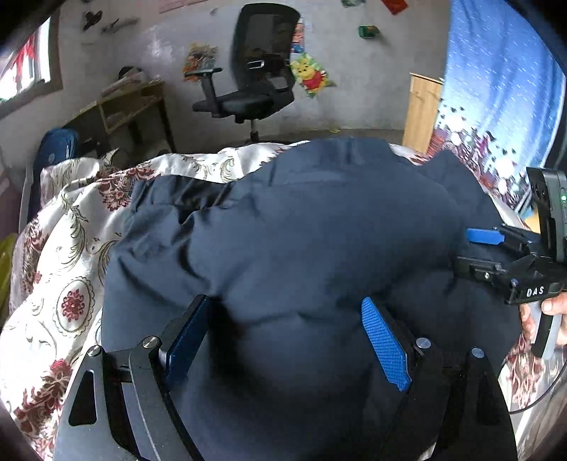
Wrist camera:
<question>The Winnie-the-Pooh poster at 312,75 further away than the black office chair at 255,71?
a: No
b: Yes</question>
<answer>b</answer>
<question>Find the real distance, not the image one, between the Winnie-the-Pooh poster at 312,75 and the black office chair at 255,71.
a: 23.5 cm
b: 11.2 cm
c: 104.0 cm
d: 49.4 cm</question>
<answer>c</answer>
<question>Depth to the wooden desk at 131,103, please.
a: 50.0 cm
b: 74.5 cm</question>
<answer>b</answer>
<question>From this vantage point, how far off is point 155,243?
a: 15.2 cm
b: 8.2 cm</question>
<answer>a</answer>
